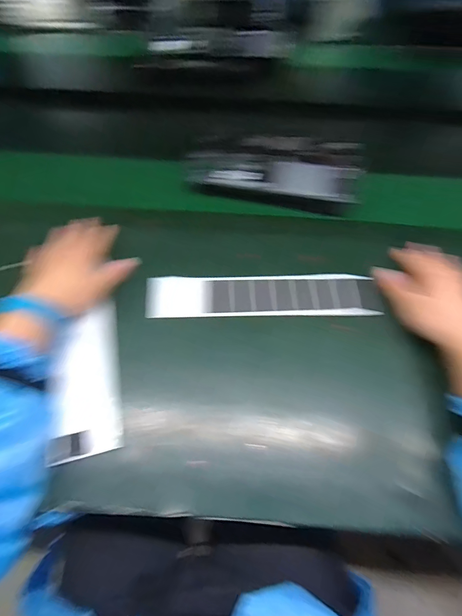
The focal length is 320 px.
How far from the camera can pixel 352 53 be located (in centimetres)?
108.7

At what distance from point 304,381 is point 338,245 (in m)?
0.22

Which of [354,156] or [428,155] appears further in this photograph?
[428,155]

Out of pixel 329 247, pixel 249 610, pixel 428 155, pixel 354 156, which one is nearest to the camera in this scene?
pixel 249 610

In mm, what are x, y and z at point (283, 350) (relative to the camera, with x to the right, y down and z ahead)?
(64, 53, 401)

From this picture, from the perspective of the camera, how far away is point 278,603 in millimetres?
338

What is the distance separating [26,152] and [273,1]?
2.404ft

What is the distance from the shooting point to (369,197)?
0.59 m

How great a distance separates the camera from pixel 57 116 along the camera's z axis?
719mm

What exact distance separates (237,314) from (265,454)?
166 millimetres

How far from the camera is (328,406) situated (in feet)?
1.24

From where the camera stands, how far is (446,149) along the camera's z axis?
2.438 feet

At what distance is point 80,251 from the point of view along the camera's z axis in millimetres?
423

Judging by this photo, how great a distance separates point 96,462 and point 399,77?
1.43 meters

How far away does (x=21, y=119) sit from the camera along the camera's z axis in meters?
0.67

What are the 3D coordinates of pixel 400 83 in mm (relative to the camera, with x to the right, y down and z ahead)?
(582, -766, 1145)

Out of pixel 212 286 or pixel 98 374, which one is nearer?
pixel 98 374

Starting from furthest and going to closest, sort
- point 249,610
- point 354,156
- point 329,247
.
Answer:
1. point 354,156
2. point 329,247
3. point 249,610

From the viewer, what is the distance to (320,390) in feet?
1.27

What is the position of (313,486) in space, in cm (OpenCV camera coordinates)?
(8.9, 19.2, 34.6)

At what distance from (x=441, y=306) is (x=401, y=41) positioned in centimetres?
123.0

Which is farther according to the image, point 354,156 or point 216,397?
point 354,156

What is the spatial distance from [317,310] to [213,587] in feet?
1.20
